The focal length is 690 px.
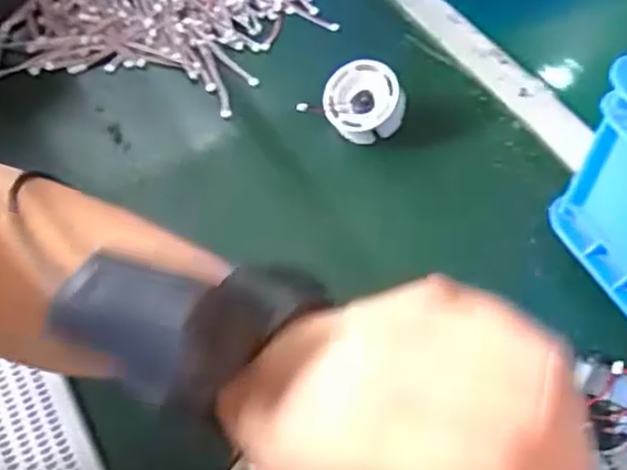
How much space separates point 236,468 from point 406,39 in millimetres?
391

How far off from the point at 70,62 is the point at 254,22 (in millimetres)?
150

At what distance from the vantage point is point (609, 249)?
0.400m

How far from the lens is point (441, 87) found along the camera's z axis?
54.9cm

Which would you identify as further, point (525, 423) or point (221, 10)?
point (221, 10)

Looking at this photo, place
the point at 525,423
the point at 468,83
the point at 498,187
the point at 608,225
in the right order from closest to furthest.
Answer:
the point at 525,423 < the point at 608,225 < the point at 498,187 < the point at 468,83

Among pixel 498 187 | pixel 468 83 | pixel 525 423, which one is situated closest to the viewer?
pixel 525 423

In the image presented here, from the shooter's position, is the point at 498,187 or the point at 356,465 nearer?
the point at 356,465

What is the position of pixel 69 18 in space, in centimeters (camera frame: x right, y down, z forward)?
(-18.8, -16.9, 56.1)

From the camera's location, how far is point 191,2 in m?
0.585

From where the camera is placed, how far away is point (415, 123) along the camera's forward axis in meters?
0.522

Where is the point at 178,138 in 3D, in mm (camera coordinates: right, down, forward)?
(-97, -70, 515)

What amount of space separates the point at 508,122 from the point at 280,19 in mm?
219

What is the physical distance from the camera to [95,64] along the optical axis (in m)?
0.555

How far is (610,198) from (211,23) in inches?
13.94

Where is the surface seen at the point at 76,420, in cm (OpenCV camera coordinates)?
(-12.1, 9.6, 37.4)

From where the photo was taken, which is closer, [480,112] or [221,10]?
[480,112]

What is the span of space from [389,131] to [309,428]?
350 mm

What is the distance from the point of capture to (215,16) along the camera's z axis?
581 mm

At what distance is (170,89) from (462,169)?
0.231 metres

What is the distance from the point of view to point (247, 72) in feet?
1.821

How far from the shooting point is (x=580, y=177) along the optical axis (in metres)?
0.412

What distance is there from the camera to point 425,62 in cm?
57.2
